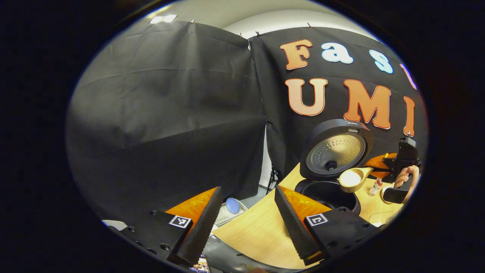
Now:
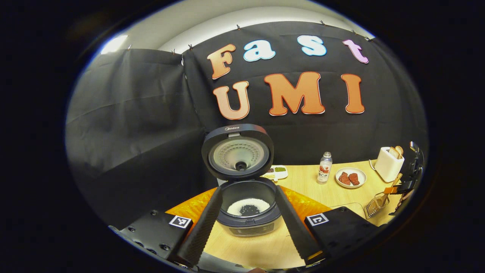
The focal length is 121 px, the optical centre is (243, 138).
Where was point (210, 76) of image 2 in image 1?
[283, 66]
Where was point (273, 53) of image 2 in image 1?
[350, 59]
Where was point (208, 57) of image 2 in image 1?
[281, 46]
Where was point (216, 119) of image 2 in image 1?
[280, 110]
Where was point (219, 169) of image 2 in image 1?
[309, 164]
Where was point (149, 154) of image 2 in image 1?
[207, 133]
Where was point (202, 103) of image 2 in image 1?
[269, 91]
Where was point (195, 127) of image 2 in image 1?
[258, 114]
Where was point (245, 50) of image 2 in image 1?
[323, 49]
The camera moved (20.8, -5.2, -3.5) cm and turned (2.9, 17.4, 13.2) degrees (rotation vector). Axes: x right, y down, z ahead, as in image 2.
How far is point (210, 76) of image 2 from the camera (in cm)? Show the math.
Same point in image 1: (283, 66)
Lens distortion: too large to triangulate
Estimated depth: about 91.0 cm
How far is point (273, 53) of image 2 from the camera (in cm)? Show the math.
Same point in image 1: (350, 59)
Lens distortion: too large to triangulate
Estimated depth: about 58.8 cm
